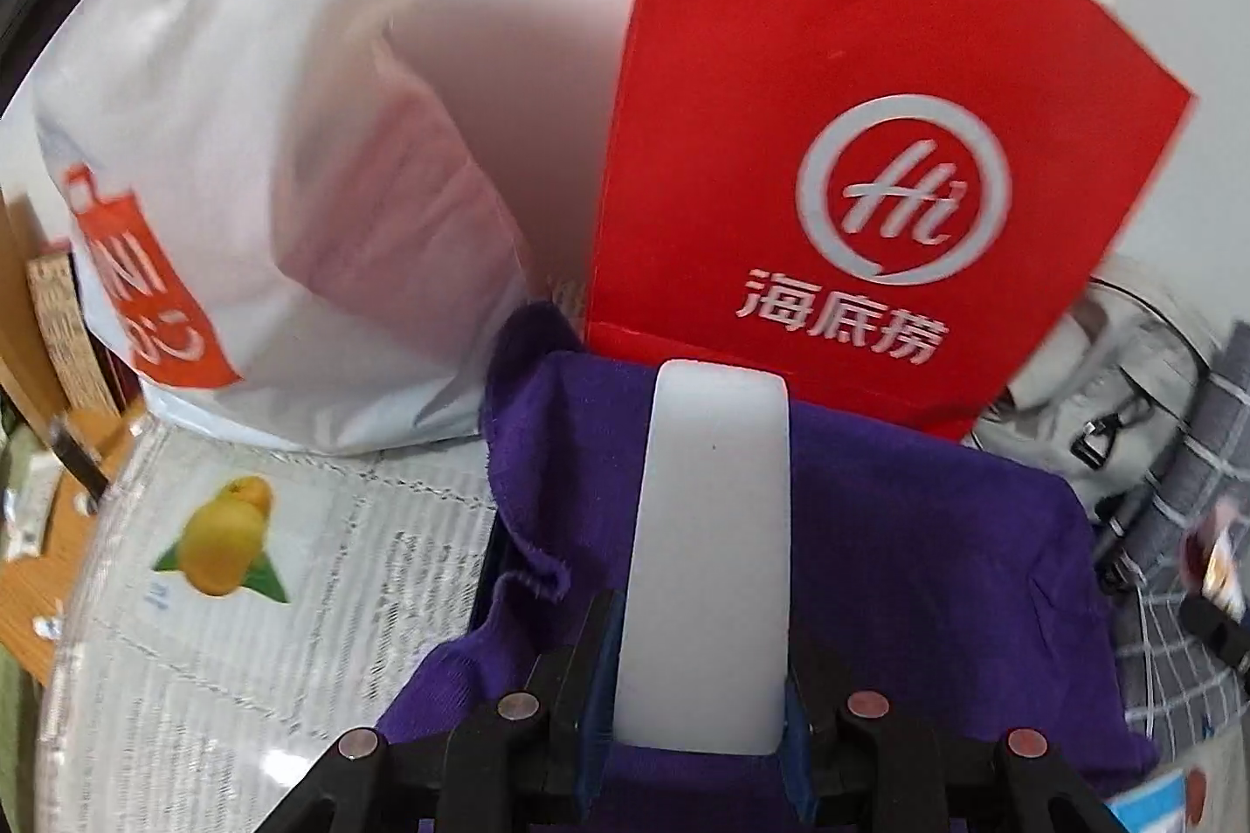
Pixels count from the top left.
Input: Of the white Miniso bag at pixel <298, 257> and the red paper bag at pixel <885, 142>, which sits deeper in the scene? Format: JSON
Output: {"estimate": "red paper bag"}
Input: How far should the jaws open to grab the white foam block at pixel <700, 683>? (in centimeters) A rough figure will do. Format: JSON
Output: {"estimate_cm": 3}
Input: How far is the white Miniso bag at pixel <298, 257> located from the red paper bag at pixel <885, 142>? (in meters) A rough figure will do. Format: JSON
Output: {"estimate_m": 0.19}
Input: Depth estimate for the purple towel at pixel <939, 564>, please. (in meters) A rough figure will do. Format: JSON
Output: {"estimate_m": 0.27}
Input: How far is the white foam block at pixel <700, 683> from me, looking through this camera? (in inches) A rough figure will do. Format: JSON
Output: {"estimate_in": 3}
